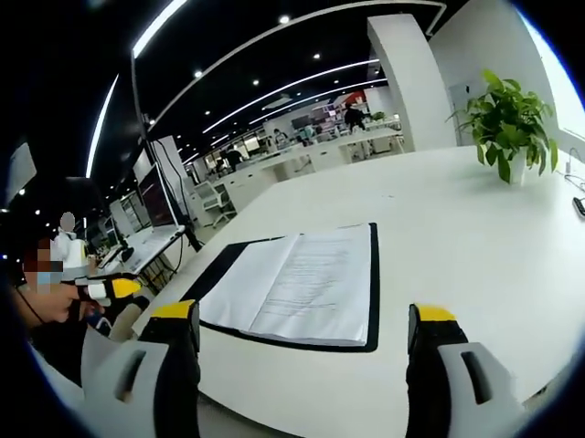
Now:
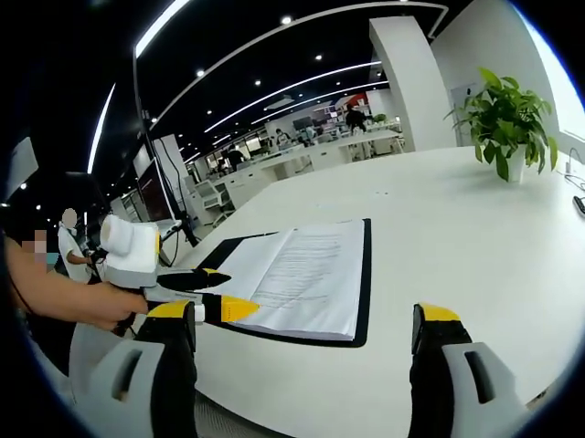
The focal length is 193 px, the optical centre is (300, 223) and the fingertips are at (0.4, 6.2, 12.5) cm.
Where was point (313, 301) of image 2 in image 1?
[324, 308]
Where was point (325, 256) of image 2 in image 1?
[334, 263]
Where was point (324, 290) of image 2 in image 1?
[334, 297]
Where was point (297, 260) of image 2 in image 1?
[306, 267]
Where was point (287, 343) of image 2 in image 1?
[299, 350]
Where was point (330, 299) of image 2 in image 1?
[341, 306]
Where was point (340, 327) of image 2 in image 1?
[352, 333]
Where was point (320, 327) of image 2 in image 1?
[332, 334]
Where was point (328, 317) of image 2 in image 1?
[340, 324]
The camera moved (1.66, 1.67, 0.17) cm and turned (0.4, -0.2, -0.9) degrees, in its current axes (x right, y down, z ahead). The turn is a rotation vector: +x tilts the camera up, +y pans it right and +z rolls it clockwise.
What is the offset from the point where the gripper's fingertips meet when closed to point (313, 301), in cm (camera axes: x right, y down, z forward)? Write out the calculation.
Same point in image 1: (324, 308)
Lens distortion: too large to triangulate
Depth ~ 26.8 cm
Right of the camera ~ 1.9 cm
Down from the camera ~ 11.6 cm
From the fingertips = (right, down, depth) - fingertips = (1.9, 11.6, 26.8) - (0.4, 6.2, 12.5) = (1.5, 5.4, 14.3) cm
Between the fingers? no
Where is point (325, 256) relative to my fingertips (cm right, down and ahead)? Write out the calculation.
Same point in image 1: (334, 263)
Lens distortion: small
Corrected for the turn = (334, 263) rotated by (-0.4, 0.2, 0.9) degrees = (334, 265)
Parallax in x = 334 - 325 = 9 px, too small to triangulate
Depth ~ 36.2 cm
Right of the camera ~ 4.8 cm
Down from the camera ~ 6.4 cm
From the fingertips = (right, down, depth) - fingertips = (4.8, 6.4, 36.2) - (0.4, 6.2, 12.5) = (4.4, 0.2, 23.7) cm
Between the fingers? no
